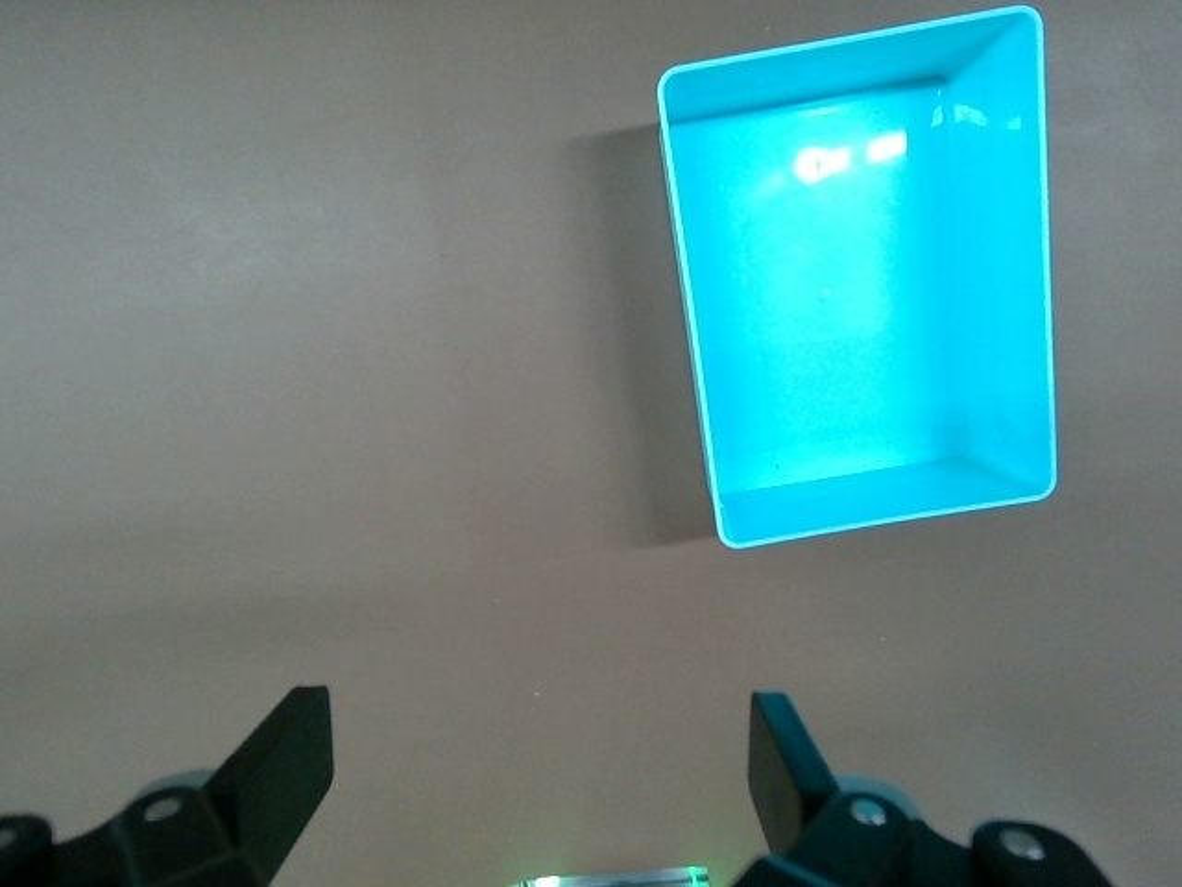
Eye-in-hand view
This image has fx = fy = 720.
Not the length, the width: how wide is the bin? About 250 mm
